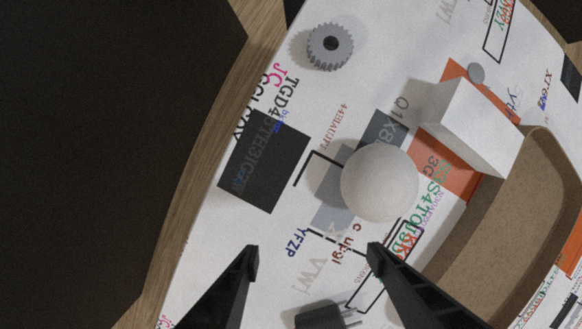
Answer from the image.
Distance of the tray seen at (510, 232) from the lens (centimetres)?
20.9 centimeters
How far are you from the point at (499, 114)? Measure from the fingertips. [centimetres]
17.3 centimeters
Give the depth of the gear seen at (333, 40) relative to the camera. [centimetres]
18.1 centimeters
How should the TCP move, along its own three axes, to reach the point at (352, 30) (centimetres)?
right by 4.0 centimeters, up by 13.6 centimeters, forward by 9.8 centimeters
